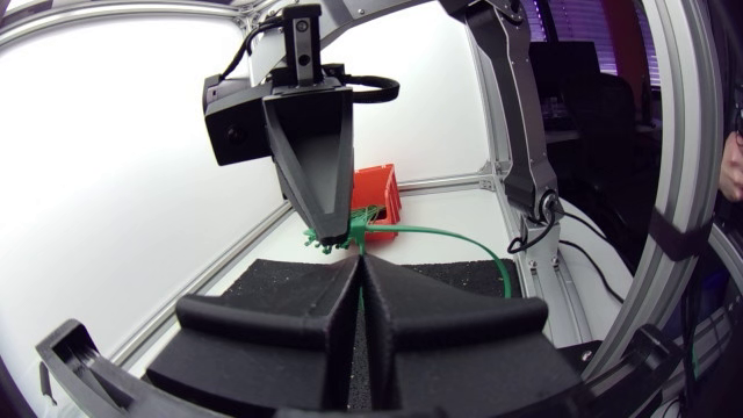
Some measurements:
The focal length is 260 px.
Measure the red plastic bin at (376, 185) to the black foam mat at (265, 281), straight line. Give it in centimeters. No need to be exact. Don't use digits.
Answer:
Thirty-nine centimetres.
